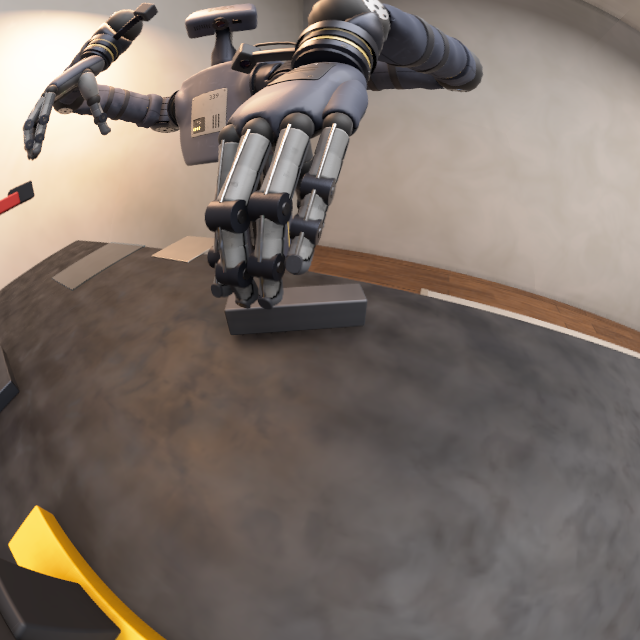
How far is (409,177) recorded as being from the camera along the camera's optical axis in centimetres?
178.8

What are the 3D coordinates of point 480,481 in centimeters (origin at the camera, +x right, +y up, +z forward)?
(9.5, -9.6, 12.4)

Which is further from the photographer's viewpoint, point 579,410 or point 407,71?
point 407,71

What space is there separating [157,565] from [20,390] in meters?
0.25

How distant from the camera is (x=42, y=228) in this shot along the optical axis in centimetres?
52.7

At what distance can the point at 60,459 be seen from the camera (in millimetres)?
118

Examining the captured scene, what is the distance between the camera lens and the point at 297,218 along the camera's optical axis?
0.385ft

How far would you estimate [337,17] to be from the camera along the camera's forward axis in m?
0.12

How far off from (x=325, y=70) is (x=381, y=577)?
0.906 feet

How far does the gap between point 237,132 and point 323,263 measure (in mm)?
2042

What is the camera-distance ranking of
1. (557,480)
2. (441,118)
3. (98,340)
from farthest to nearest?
(441,118)
(98,340)
(557,480)

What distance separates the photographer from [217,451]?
0.480 feet

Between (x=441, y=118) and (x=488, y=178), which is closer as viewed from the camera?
(x=441, y=118)

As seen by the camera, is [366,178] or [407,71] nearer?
[407,71]

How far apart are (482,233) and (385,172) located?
34.48 inches

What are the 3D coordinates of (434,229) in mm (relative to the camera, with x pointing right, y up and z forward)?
(891, 704, 1938)

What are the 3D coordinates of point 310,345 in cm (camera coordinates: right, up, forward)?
(-0.8, -2.1, 22.4)

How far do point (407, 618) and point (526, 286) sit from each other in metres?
2.46

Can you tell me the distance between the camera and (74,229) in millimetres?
647

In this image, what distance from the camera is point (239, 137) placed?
0.12 meters

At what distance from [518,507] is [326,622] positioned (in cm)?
12.2

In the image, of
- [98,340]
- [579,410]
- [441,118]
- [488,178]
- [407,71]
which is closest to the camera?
[579,410]

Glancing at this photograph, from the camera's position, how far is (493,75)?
1.06 m
